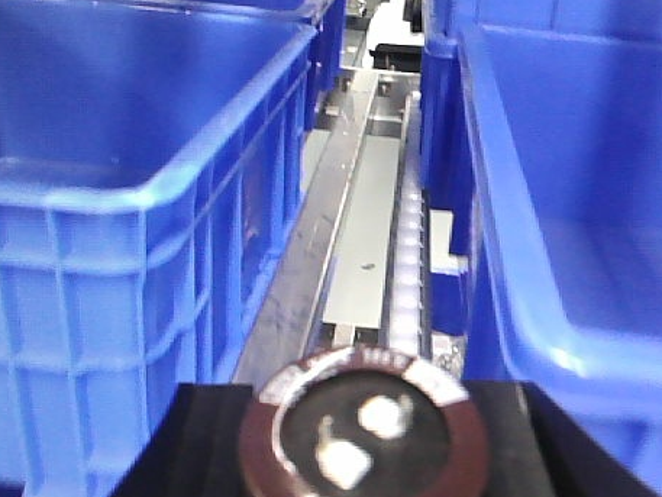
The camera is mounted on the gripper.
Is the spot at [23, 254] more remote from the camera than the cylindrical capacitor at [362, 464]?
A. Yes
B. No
A
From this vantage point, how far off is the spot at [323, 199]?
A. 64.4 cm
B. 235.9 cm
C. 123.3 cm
A
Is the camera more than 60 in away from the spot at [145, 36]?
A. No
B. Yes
A
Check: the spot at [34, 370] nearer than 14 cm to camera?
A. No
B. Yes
A
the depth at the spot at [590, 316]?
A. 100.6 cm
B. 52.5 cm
B
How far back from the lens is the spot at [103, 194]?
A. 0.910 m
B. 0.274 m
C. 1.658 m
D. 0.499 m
B
